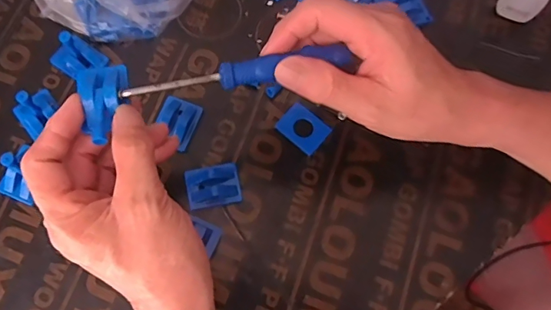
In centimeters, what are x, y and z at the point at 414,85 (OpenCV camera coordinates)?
(8.7, -4.4, 30.2)

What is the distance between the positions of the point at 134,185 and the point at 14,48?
241 mm

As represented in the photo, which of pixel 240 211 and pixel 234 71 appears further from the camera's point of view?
pixel 240 211

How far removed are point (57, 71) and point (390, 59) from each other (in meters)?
0.292

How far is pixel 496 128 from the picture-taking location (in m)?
0.330

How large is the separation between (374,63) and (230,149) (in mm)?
153

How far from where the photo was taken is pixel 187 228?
0.279m

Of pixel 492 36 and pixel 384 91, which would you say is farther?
pixel 492 36

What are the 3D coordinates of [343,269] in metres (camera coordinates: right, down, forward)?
(0.054, 0.091, 0.379)

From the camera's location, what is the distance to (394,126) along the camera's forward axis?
1.035 feet

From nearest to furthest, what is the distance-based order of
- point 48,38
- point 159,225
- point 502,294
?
point 159,225, point 48,38, point 502,294

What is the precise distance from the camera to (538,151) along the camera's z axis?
0.351 m

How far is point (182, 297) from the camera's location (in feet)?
0.882

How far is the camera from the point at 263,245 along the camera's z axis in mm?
377

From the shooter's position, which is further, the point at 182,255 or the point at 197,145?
the point at 197,145

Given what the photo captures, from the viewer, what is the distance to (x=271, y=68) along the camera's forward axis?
0.306m

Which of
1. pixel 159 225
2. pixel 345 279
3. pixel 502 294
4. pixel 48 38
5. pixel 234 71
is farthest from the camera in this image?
pixel 502 294

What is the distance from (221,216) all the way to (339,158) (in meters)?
0.113

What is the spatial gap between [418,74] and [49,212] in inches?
9.49

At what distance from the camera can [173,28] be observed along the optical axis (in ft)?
1.415

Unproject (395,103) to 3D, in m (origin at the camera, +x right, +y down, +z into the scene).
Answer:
(0.077, -0.033, 0.307)

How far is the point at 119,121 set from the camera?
0.950ft

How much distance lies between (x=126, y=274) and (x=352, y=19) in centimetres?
20.5
